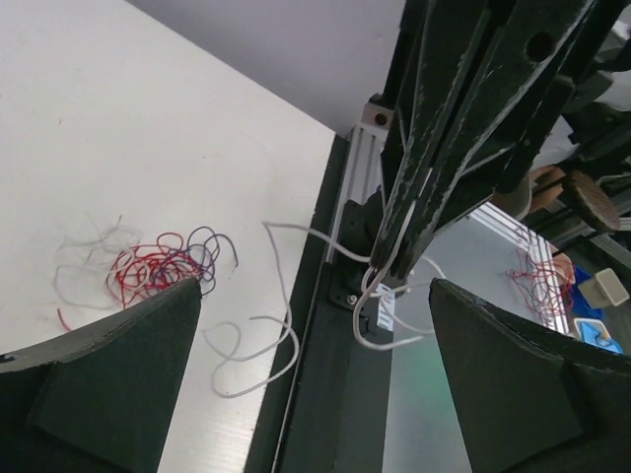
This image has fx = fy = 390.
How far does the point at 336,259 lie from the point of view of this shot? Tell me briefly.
Looks like 57.2 centimetres.

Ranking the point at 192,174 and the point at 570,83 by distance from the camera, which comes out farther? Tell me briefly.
That would be the point at 192,174.

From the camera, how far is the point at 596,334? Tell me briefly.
Roughly 216.1 centimetres from the viewpoint.

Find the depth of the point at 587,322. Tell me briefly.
Its depth is about 216.8 centimetres.

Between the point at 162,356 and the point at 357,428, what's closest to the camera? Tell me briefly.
I'd say the point at 162,356.

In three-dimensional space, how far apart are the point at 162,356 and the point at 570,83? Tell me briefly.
approx 17.2 centimetres

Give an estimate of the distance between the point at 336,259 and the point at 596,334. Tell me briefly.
Around 227.4 centimetres, point to point.

